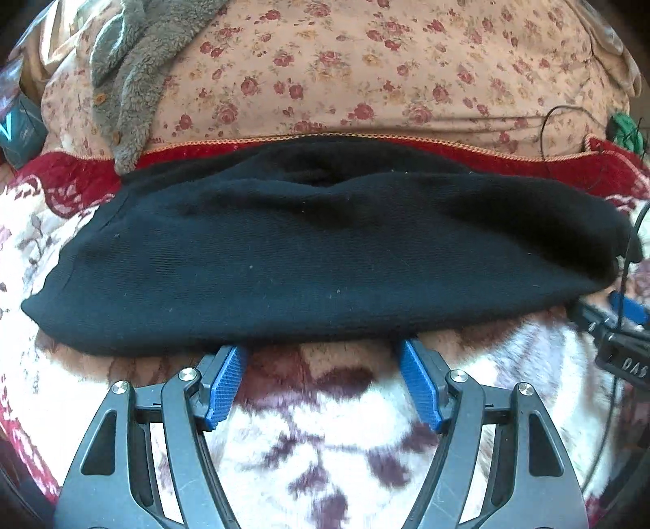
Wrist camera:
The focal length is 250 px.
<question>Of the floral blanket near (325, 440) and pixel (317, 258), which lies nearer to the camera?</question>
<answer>The floral blanket near (325, 440) is closer to the camera.</answer>
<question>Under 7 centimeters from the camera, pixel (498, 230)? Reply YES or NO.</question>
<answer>NO.</answer>
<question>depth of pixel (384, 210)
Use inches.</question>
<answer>Roughly 5.8 inches.</answer>
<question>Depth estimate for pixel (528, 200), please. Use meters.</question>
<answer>0.127 meters.</answer>
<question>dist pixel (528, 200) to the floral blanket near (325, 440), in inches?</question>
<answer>About 7.6 inches apart.</answer>
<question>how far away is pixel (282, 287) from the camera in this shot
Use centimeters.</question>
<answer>Somewhere near 12.5 centimeters.</answer>
